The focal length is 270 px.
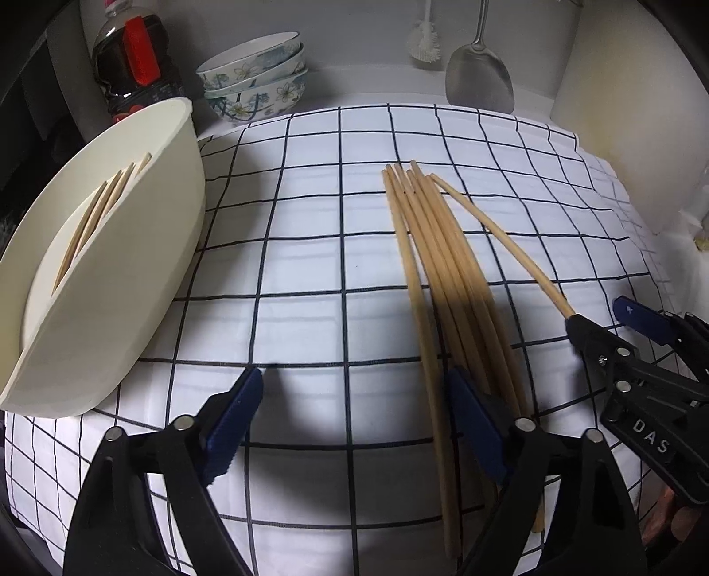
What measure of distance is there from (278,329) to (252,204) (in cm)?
10.1

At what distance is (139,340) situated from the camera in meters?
0.109

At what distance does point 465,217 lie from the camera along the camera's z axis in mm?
169

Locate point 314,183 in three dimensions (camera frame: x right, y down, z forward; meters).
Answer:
(-0.029, -0.083, 0.187)

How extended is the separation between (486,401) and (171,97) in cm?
38.0

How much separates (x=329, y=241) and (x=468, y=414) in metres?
0.119

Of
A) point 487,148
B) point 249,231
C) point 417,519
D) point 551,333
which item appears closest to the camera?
point 417,519

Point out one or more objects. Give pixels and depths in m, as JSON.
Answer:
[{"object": "stray", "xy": [496, 235], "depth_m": 0.160}]

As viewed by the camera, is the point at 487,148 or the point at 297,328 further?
the point at 487,148

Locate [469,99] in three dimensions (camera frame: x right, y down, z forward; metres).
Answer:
(0.127, -0.218, 0.223)

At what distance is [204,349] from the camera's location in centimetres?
12.7

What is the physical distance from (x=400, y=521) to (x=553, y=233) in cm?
20.9

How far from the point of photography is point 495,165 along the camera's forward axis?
0.200 meters

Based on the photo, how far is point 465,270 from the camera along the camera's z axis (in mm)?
143

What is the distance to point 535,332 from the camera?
127mm

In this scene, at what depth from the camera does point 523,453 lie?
0.055 m

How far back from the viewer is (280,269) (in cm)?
15.0

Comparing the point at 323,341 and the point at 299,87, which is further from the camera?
the point at 299,87
